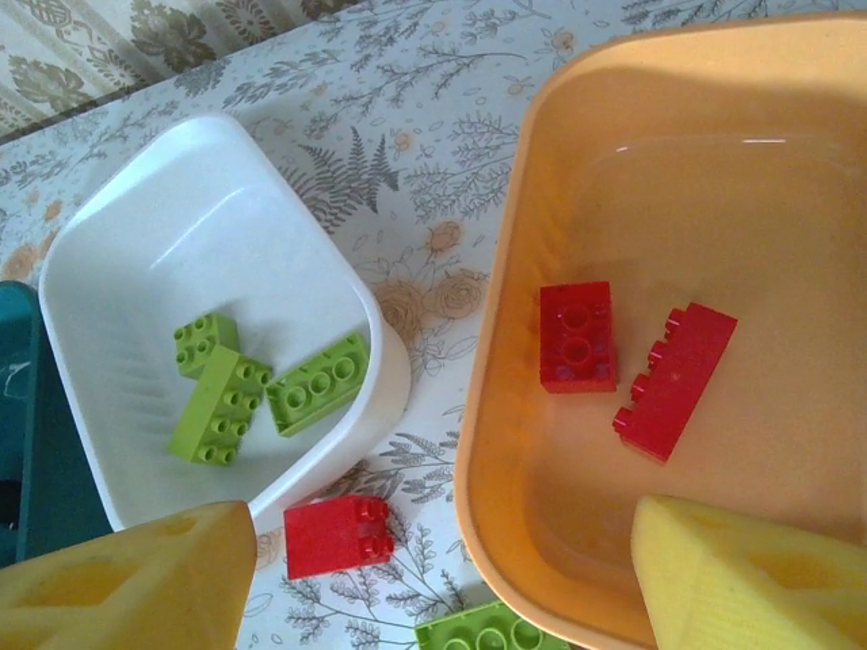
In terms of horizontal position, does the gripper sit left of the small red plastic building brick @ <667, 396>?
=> Yes
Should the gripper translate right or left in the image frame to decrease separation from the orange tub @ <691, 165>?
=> Right
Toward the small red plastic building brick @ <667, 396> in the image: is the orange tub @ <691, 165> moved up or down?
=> Down
